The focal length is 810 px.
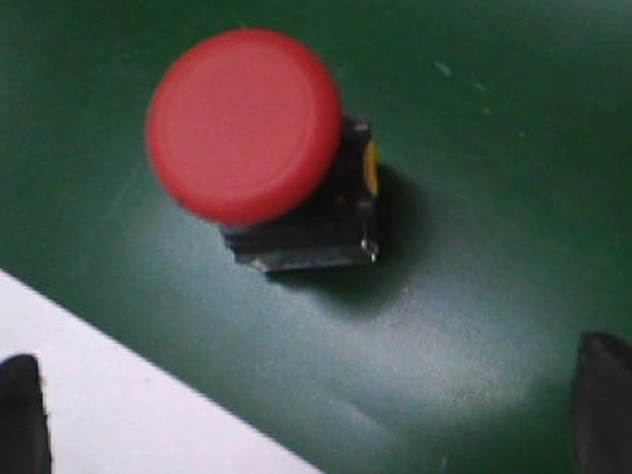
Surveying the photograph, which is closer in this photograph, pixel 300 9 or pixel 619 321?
pixel 619 321

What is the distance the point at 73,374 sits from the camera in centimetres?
29.6

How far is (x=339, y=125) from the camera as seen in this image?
15.3 centimetres

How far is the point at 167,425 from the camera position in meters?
0.286

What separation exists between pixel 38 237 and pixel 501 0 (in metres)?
0.147

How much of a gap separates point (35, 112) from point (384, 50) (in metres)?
0.107

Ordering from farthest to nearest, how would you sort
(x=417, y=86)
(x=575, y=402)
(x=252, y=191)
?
(x=417, y=86) → (x=252, y=191) → (x=575, y=402)

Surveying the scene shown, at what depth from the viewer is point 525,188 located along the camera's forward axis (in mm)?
210

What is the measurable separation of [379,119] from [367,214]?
1.92 inches

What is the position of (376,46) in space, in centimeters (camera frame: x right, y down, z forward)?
(1.7, -5.4, 22.7)

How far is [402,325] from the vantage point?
0.685 ft

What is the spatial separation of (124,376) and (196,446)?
3.7 cm

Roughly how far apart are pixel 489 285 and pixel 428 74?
60 mm

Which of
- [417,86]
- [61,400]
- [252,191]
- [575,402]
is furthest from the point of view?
[61,400]

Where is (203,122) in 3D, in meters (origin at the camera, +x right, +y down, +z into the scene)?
(-0.021, -0.022, 0.151)

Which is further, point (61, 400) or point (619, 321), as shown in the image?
point (61, 400)

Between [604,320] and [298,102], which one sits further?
[604,320]

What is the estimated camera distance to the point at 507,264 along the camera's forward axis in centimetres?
20.7

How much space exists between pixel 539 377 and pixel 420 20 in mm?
101

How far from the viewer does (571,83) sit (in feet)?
0.702

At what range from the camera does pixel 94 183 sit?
9.20 inches

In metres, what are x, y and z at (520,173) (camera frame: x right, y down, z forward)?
(0.053, -0.017, 0.211)

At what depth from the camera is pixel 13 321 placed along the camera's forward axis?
30.5cm
